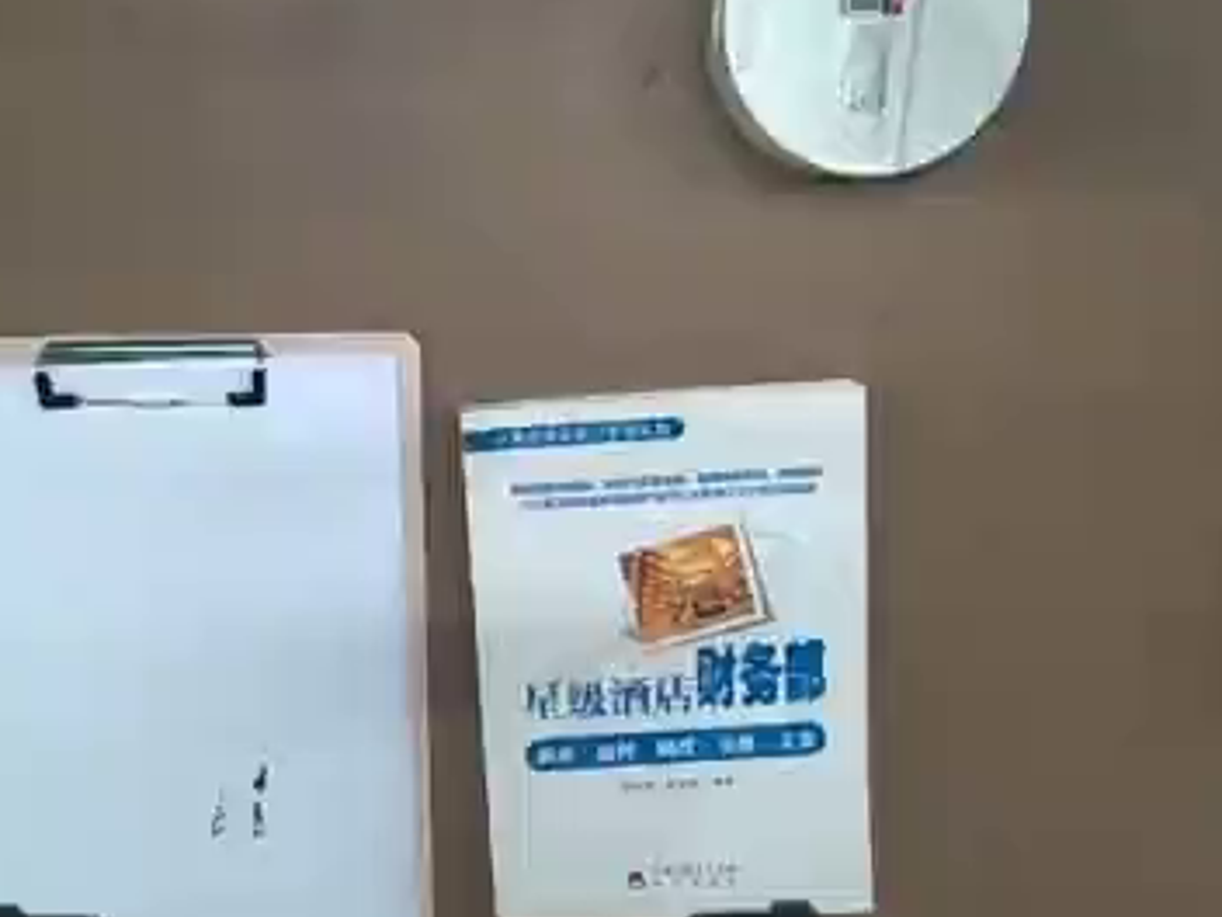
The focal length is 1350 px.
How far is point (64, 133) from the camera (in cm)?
54.4
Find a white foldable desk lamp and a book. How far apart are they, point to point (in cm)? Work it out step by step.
White foldable desk lamp: pixel (873, 15), depth ≈ 51.2 cm
Book: pixel (668, 651), depth ≈ 58.5 cm
Gap across the image ≈ 26.0 cm
Depth gap = 58.5 - 51.2 = 7.3 cm
Total distance = √(gap across the image² + depth gap²) = √(26.0² + 7.3²) = 27.0 cm
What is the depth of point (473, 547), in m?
0.576
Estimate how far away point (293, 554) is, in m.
0.581
